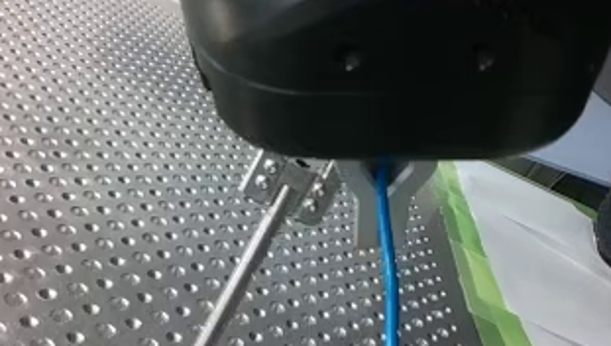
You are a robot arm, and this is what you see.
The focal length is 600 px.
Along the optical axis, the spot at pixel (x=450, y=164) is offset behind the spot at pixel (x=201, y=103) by 8 in.
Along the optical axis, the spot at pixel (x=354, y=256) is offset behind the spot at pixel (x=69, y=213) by 4 in.
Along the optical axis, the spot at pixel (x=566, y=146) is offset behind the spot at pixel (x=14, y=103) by 23 in.
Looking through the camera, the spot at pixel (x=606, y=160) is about 39 in away.
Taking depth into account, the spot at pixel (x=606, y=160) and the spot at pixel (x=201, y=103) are 30 in apart.
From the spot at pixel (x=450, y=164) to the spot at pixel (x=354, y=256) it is 14 in.
